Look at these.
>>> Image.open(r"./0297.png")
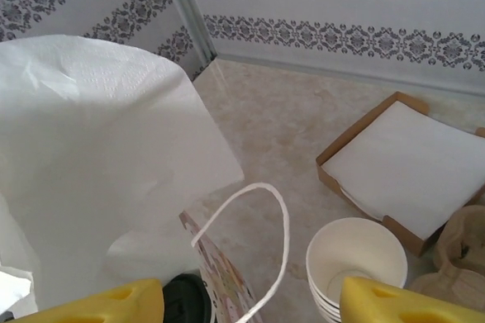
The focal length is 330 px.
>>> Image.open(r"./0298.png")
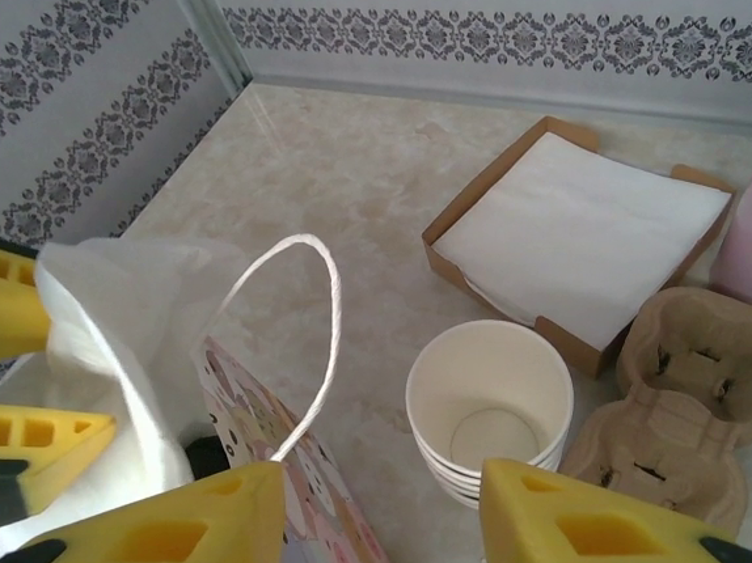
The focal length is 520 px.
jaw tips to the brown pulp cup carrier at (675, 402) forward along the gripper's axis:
21.8 centimeters
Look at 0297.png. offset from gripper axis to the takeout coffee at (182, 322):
7.2 centimeters to the left and 22.5 centimeters down
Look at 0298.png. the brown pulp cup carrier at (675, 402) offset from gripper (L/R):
20.8 centimeters to the right
